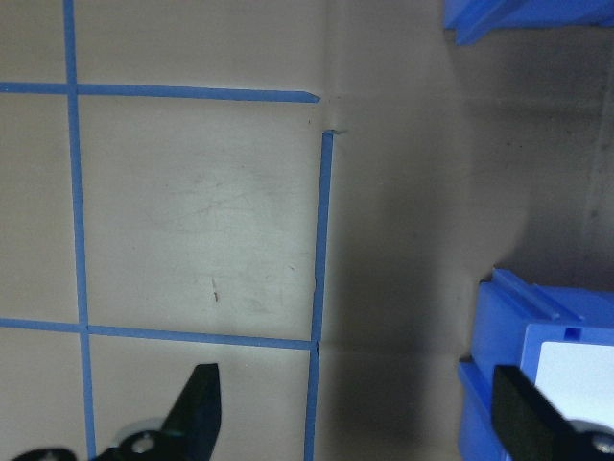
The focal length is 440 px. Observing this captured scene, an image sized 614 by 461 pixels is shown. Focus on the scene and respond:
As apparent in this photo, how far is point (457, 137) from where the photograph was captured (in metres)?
0.397

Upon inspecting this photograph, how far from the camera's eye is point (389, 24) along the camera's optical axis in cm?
38.4

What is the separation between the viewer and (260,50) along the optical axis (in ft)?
1.299

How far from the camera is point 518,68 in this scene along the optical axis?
1.253 feet

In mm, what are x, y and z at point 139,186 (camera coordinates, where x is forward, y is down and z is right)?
(429, -43, -166)

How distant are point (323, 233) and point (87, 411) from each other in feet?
1.068

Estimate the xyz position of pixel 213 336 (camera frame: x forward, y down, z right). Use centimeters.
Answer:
(45.3, 10.8, -10.0)

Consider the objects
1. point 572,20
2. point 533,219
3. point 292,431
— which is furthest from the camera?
point 292,431

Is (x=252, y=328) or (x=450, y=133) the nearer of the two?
(x=450, y=133)

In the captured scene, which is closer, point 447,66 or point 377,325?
point 447,66

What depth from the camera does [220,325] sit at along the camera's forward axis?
45.0 centimetres

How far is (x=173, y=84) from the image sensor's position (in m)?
0.408

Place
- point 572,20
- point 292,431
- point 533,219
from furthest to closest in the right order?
point 292,431
point 533,219
point 572,20

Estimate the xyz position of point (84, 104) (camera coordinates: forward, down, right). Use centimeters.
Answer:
(41.7, -11.9, -21.3)

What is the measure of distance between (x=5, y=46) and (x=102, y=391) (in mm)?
356

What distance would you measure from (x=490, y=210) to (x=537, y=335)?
5.80 inches

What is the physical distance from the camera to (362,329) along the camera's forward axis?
43.9 cm

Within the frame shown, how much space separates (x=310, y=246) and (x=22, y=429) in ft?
1.275

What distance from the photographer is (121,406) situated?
0.478m

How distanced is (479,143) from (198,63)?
0.263m

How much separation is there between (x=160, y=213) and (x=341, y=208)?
0.575ft

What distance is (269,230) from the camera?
0.427 m
